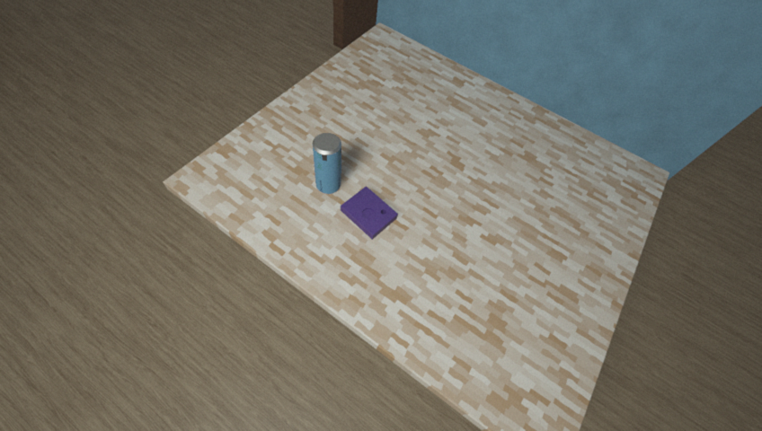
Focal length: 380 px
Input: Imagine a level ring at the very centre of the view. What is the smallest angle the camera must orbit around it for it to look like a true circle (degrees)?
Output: 32°
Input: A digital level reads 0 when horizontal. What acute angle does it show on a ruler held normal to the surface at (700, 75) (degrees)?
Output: 0°
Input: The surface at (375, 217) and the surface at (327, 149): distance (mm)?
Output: 165 mm
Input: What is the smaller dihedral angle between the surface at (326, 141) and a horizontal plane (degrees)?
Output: 0°
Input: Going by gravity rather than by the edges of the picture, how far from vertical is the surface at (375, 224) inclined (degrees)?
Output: 89°
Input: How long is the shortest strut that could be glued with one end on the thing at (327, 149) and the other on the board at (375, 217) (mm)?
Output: 37 mm
